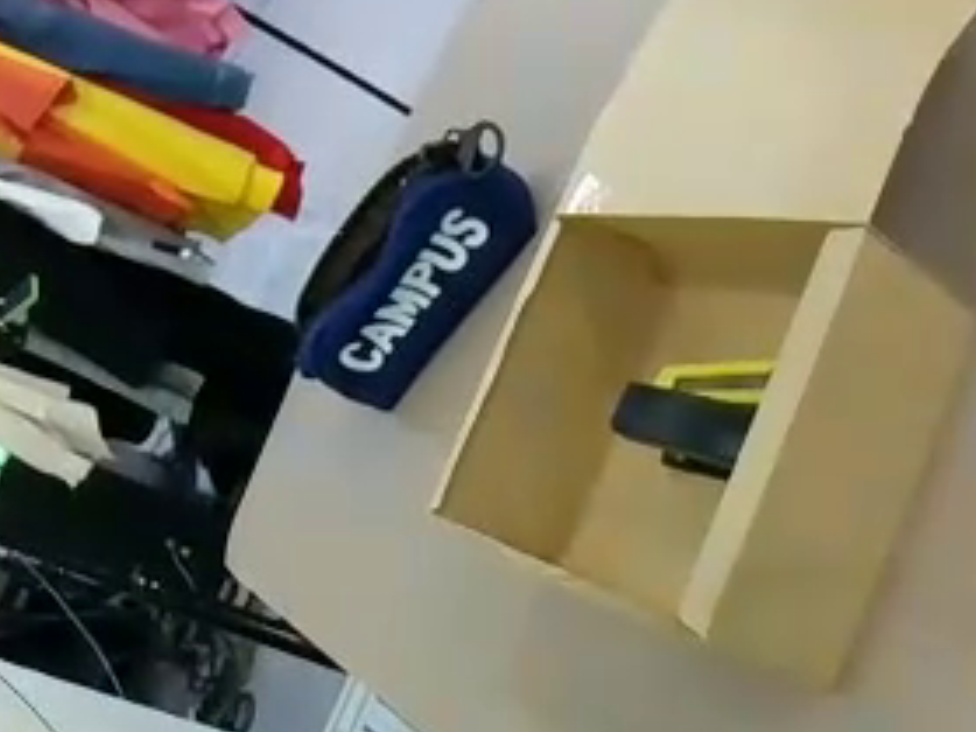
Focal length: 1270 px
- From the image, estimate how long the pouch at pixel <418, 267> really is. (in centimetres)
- 21.4 centimetres.
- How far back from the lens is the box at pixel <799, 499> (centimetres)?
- 50.4 centimetres.
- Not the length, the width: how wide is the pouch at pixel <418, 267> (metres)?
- 0.114 metres.
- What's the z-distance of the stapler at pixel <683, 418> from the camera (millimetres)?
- 616 millimetres.
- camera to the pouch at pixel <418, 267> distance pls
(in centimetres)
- 87.5 centimetres.
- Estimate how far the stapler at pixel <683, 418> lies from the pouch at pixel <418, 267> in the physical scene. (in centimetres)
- 32.4 centimetres.
